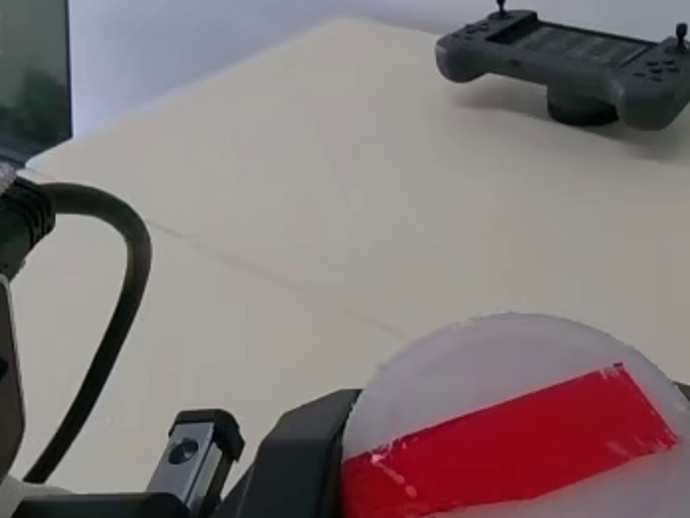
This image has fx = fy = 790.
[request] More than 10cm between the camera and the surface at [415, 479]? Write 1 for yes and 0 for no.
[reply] 0
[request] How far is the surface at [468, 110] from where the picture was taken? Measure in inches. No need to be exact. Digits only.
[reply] 26
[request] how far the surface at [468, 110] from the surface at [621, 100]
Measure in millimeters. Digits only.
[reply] 152
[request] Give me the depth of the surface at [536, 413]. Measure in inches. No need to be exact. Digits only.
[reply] 3
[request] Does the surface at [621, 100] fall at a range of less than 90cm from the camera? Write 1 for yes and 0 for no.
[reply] 1
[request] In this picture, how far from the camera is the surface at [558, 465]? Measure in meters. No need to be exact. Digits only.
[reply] 0.07
